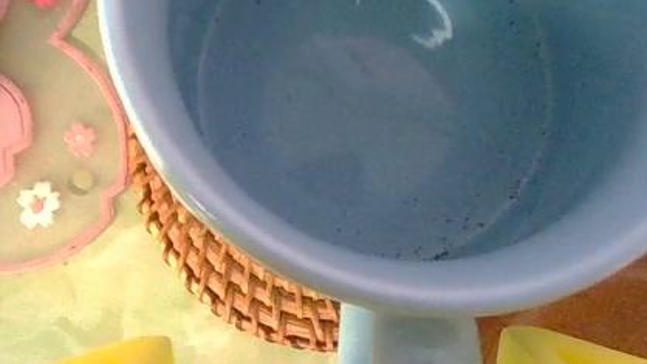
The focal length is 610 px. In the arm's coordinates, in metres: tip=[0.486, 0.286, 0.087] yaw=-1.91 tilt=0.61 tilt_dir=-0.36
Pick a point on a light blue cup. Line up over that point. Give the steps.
Light blue cup: at (446, 62)
Going straight down, the gripper lands at: (334, 309)
Gap right in the picture ≈ 0.024 m
Gap up in the picture ≈ 0.054 m
Picture right, in the arm's axes = (cos(yaw), sin(yaw)) = (cos(-1.91), sin(-1.91)) = (-0.333, -0.943)
Picture up, in the arm's axes = (-sin(yaw), cos(yaw)) = (0.943, -0.333)
Move = gap right × picture right + gap up × picture up = 0.024 × (-0.333, -0.943) + 0.054 × (0.943, -0.333) = (0.043, -0.041) m
Goal = tip + move = (0.486, 0.286) + (0.043, -0.041) = (0.529, 0.245) m
Length of the move = √(0.043² + (-0.041)²) = 0.059 m
Lined up before the move (within 0.02 m)? 0.059 ≥ 0.02, so no
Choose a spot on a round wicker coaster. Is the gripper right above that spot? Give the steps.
Round wicker coaster: at (231, 277)
Going straight down, the gripper lands at: (334, 309)
Gap right in the picture ≈ -0.027 m
Gap up in the picture ≈ 0.008 m
Picture right, in the arm's axes = (cos(yaw), sin(yaw)) = (cos(-1.91), sin(-1.91)) = (-0.333, -0.943)
Picture up, in the arm's axes = (-sin(yaw), cos(yaw)) = (0.943, -0.333)
Move = gap right × picture right + gap up × picture up = -0.027 × (-0.333, -0.943) + 0.008 × (0.943, -0.333) = (0.017, 0.023) m
Goal = tip + move = (0.486, 0.286) + (0.017, 0.023) = (0.503, 0.309) m
Length of the move = √(0.017² + 0.023²) = 0.029 m
Lined up (within 0.02 m)? 0.029 ≥ 0.02, so no
